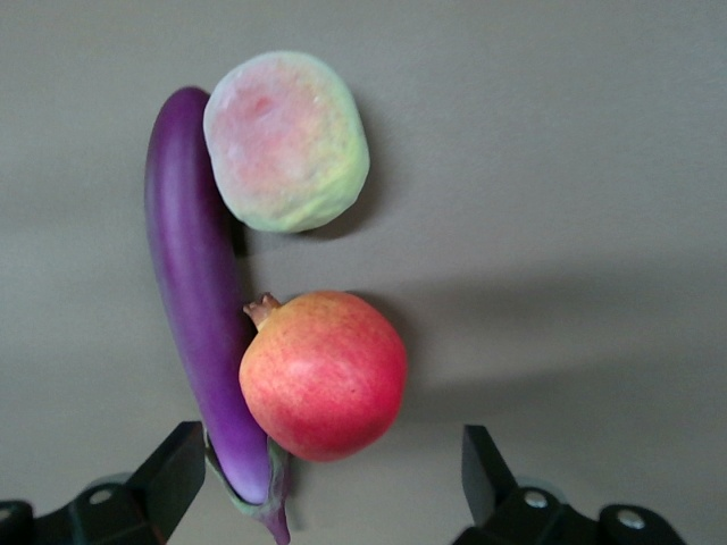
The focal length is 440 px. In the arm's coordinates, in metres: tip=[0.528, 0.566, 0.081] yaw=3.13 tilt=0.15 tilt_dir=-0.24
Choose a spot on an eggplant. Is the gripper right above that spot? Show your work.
Eggplant: at (194, 295)
Spot straight below the gripper: (345, 415)
Gap right in the image: about -0.081 m
Gap up in the image: about 0.045 m
Image right, in the arm's axes = (cos(yaw), sin(yaw)) = (cos(3.13), sin(3.13)) = (-1.000, 0.012)
Image up, in the arm's axes = (-sin(yaw), cos(yaw)) = (-0.012, -1.000)
Move = gap right * image right + gap up * image up = -0.081 * (-1.000, 0.012) + 0.045 * (-0.012, -1.000) = (0.080, -0.046) m
Goal = tip + move = (0.528, 0.566) + (0.080, -0.046) = (0.608, 0.520) m
Distance to move = sqrt(0.080^2 + (-0.046)^2) = 0.092 m
Lined up (within 0.02 m)? 0.092 >= 0.02, so no
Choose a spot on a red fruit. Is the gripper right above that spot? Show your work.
Red fruit: at (324, 376)
Spot straight below the gripper: (345, 415)
Gap right in the image: about -0.009 m
Gap up in the image: about 0.016 m
Image right, in the arm's axes = (cos(yaw), sin(yaw)) = (cos(3.13), sin(3.13)) = (-1.000, 0.012)
Image up, in the arm's axes = (-sin(yaw), cos(yaw)) = (-0.012, -1.000)
Move = gap right * image right + gap up * image up = -0.009 * (-1.000, 0.012) + 0.016 * (-0.012, -1.000) = (0.009, -0.016) m
Goal = tip + move = (0.528, 0.566) + (0.009, -0.016) = (0.537, 0.550) m
Distance to move = sqrt(0.009^2 + (-0.016)^2) = 0.018 m
Lined up (within 0.02 m)? 0.018 < 0.02, so yes
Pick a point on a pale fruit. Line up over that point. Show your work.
Pale fruit: at (286, 142)
Spot straight below the gripper: (345, 415)
Gap right in the image: about -0.021 m
Gap up in the image: about 0.110 m
Image right, in the arm's axes = (cos(yaw), sin(yaw)) = (cos(3.13), sin(3.13)) = (-1.000, 0.012)
Image up, in the arm's axes = (-sin(yaw), cos(yaw)) = (-0.012, -1.000)
Move = gap right * image right + gap up * image up = -0.021 * (-1.000, 0.012) + 0.110 * (-0.012, -1.000) = (0.020, -0.110) m
Goal = tip + move = (0.528, 0.566) + (0.020, -0.110) = (0.548, 0.456) m
Distance to move = sqrt(0.020^2 + (-0.110)^2) = 0.112 m
Lined up before moving (within 0.02 m)? 0.112 >= 0.02, so no
